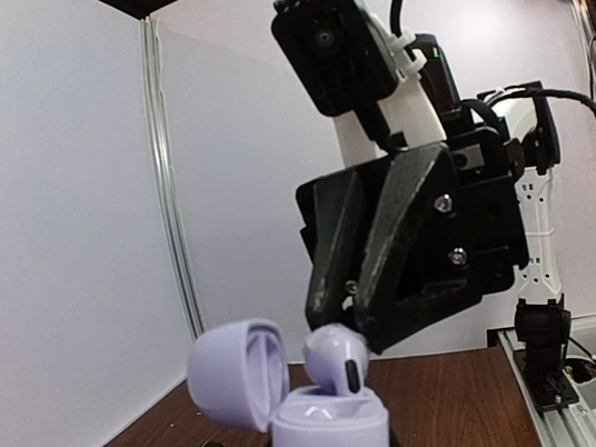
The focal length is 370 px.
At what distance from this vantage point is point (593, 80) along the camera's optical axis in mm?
565

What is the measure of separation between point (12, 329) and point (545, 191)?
0.828 meters

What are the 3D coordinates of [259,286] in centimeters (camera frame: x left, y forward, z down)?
(9.2, 87.6, 14.8)

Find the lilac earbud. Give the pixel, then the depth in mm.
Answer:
(337,359), 82 mm

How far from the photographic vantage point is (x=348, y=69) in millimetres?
136

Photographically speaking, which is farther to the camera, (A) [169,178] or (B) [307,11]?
(A) [169,178]

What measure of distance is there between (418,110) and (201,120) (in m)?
0.814

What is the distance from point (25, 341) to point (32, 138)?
1.172 ft

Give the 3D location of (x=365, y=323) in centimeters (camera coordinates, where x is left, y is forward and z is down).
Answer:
(-1.6, 8.6, 2.4)

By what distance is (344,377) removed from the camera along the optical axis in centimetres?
8.0

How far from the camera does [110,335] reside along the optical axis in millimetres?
671

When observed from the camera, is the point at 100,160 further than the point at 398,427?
Yes

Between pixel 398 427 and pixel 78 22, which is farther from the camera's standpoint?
pixel 78 22

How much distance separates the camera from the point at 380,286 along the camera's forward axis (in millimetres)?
93

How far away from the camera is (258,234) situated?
33.96 inches

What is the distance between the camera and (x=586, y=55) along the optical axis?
568mm

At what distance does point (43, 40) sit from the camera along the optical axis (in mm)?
583

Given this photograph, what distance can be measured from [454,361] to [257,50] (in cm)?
80.3
